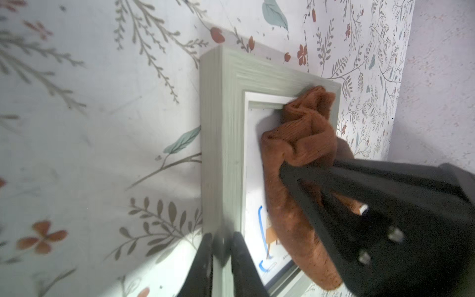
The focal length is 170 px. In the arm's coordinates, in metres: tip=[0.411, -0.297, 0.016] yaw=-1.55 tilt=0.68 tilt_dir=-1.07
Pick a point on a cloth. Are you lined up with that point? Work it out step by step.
Cloth: at (303, 143)
Spot straight below the gripper: (209, 223)
Gap right in the picture ~ 0.054 m
Gap up in the picture ~ 0.049 m
Picture right, in the arm's axes = (cos(yaw), sin(yaw)) = (cos(-1.55), sin(-1.55)) = (0.021, -1.000)
Picture up, in the arm's axes = (-sin(yaw), cos(yaw)) = (1.000, 0.021)
Move = gap right * picture right + gap up * picture up = 0.054 * (0.021, -1.000) + 0.049 * (1.000, 0.021) = (0.050, -0.053) m
Target = tip + move = (0.411, -0.297) + (0.050, -0.053) = (0.461, -0.350) m
Distance to move = sqrt(0.050**2 + (-0.053)**2) = 0.073 m
Lined up (within 0.02 m)? 0.073 >= 0.02, so no
